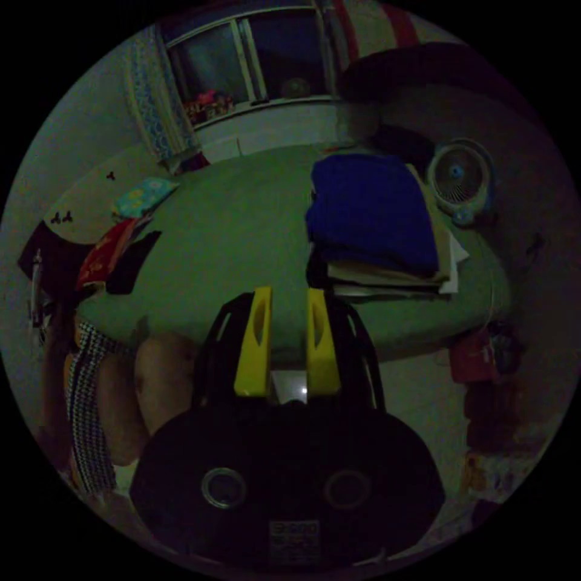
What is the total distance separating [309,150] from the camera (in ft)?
3.33

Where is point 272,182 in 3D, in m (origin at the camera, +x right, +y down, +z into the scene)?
(-0.090, -0.519, 0.691)

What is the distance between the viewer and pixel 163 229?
25.41 inches

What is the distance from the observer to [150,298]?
41.8 cm

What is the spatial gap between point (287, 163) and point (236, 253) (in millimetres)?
789

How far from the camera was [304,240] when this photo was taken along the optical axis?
43.5cm

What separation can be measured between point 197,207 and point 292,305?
28.55 inches

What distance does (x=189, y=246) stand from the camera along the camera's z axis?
1.677 feet

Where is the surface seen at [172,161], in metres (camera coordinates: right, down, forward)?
(-1.244, -1.386, 1.182)

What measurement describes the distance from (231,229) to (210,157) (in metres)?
1.49

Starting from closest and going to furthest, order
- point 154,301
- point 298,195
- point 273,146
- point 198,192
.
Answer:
point 154,301 < point 298,195 < point 198,192 < point 273,146

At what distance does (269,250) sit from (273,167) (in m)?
0.75

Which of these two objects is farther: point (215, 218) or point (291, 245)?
point (215, 218)

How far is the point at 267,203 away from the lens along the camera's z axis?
1.884 ft

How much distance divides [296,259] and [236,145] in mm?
1648

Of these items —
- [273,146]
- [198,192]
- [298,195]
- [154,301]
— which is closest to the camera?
[154,301]

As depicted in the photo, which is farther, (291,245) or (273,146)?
(273,146)

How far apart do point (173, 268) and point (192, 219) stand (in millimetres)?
285

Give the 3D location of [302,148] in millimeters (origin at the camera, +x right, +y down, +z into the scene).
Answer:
(82, -1177, 1082)

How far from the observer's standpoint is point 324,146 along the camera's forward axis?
3.485 feet

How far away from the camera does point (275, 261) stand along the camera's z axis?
0.41 m

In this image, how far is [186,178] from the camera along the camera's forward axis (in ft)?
3.93

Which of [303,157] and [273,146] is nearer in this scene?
[303,157]
